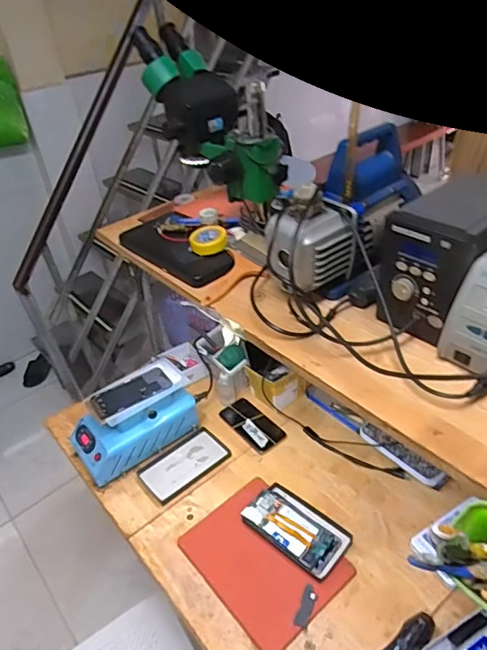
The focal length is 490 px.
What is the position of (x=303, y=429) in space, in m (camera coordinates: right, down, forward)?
(0.126, 0.220, 1.026)

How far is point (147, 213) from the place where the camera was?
997 mm

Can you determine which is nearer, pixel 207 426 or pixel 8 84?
pixel 207 426

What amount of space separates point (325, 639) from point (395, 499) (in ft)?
0.900

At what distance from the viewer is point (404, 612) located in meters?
0.735

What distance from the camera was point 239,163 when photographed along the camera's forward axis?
779mm

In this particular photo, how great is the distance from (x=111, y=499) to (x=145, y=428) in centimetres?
14.6

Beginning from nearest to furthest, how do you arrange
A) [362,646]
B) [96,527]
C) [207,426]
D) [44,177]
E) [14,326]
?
[362,646] → [207,426] → [96,527] → [44,177] → [14,326]

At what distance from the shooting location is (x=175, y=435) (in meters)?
1.020

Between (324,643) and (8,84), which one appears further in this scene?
(8,84)

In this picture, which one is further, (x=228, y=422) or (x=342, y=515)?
(x=228, y=422)

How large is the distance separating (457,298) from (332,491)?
0.485 meters

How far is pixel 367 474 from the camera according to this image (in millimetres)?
933

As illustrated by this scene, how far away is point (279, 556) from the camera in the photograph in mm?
811

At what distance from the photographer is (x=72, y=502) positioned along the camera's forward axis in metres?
1.658

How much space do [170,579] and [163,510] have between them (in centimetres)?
12.7

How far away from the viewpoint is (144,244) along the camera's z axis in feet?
2.906

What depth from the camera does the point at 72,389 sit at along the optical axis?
1.802m

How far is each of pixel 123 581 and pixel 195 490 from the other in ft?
2.246

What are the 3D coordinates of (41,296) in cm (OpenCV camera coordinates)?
(-63.6, -8.9, 153.0)

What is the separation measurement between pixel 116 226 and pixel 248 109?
1.219 feet

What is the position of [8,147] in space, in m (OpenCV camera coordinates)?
(-0.873, -0.659, 1.811)

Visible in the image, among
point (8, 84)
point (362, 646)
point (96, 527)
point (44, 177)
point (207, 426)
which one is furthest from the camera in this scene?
point (44, 177)
